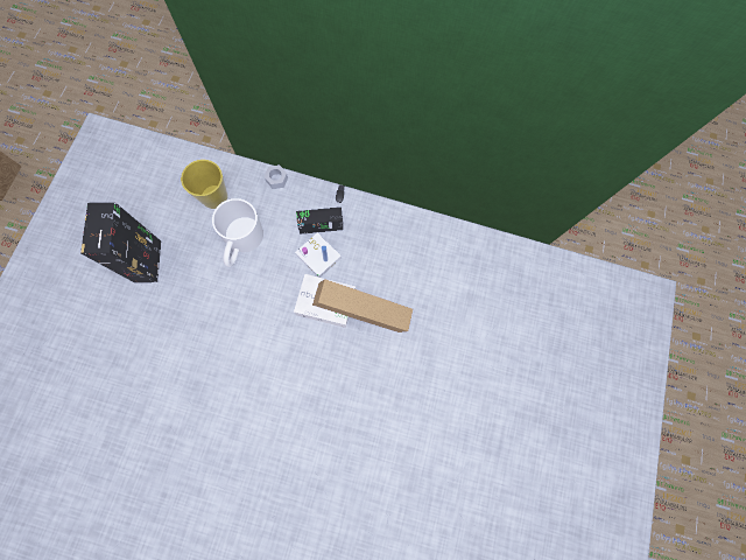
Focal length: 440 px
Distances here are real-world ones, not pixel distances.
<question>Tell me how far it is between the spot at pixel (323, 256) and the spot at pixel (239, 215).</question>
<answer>~189mm</answer>
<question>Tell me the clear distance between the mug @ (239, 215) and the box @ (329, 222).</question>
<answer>~67mm</answer>
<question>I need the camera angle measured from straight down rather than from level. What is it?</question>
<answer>~15 degrees</answer>
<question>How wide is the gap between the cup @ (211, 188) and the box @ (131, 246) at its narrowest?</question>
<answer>~93mm</answer>
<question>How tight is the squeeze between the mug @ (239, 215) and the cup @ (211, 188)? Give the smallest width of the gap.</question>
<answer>~25mm</answer>
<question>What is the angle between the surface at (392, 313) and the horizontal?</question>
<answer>~20 degrees</answer>
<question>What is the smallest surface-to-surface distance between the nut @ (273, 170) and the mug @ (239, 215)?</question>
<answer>~70mm</answer>
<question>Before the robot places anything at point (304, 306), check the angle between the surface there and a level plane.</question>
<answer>~1 degree</answer>
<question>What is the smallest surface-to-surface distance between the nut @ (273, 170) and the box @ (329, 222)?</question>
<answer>~77mm</answer>
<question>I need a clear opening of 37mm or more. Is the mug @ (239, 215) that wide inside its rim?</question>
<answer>yes</answer>
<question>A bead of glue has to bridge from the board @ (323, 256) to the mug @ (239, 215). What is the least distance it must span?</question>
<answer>~70mm</answer>
